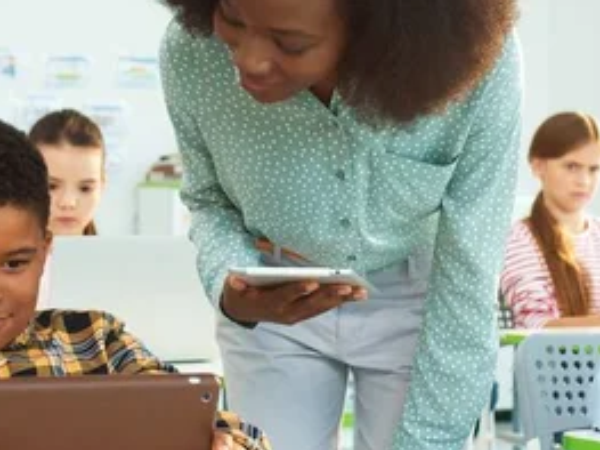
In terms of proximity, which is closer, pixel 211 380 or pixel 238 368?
pixel 211 380

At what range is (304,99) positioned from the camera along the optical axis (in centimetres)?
222

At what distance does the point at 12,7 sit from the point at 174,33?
179 inches

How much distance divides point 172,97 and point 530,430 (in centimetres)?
107

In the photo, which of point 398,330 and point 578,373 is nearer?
point 398,330

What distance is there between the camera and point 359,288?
6.93 ft

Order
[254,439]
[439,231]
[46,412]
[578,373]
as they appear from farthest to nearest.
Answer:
[578,373]
[439,231]
[254,439]
[46,412]

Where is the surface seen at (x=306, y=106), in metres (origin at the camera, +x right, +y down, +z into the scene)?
(0.01, -0.15, 2.23)

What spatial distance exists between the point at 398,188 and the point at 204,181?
297mm

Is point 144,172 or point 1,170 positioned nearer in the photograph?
point 1,170

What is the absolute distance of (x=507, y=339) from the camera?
14.3 ft

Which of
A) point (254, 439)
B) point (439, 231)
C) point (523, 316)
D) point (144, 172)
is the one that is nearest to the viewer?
point (254, 439)

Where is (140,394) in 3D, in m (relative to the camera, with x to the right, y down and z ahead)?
(-0.14, 0.15, 1.56)

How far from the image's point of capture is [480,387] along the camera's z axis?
91.7 inches

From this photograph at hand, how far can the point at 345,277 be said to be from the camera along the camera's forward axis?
2.07 meters

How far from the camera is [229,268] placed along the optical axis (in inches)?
89.5

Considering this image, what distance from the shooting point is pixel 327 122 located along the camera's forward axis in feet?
7.35

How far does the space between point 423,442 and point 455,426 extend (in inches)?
1.9

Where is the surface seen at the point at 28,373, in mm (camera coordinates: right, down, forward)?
(-322, 176, 2035)

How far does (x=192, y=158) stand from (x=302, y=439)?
0.42 metres

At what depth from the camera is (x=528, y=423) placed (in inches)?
120

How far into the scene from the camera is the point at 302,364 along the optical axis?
237 centimetres

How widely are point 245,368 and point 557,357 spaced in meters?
0.81
